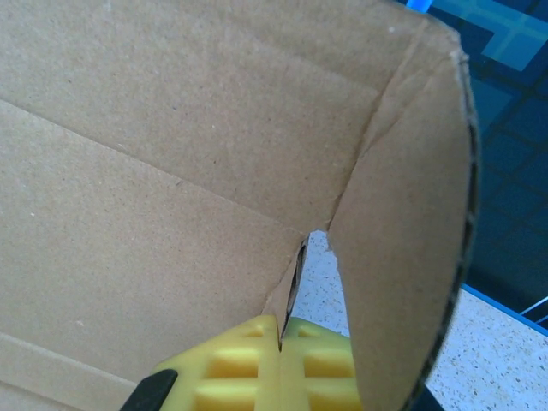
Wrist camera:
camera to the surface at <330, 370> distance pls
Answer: About 0.072 m
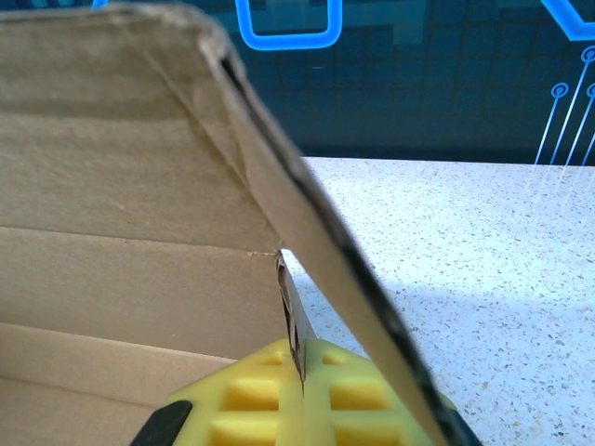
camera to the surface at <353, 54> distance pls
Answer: About 0.456 m
